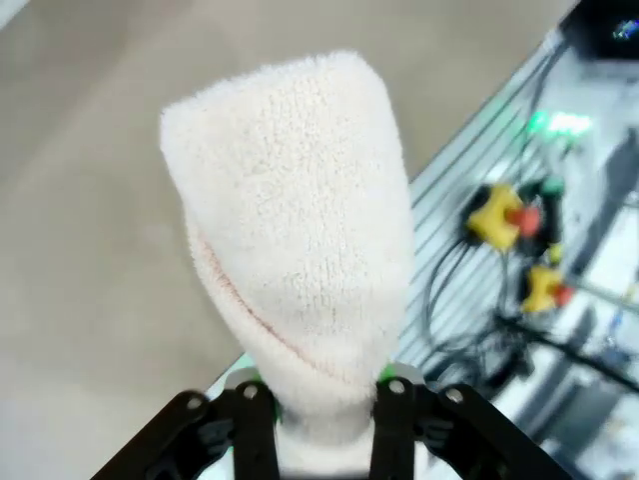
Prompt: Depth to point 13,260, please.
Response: About 19.4 centimetres

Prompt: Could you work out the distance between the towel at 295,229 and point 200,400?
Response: About 5.8 centimetres

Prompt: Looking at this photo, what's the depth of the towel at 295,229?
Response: About 8.4 centimetres

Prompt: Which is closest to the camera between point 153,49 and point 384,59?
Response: Point 153,49

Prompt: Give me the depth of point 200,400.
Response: About 9.5 centimetres

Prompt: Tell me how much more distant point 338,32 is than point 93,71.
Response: About 5.6 centimetres

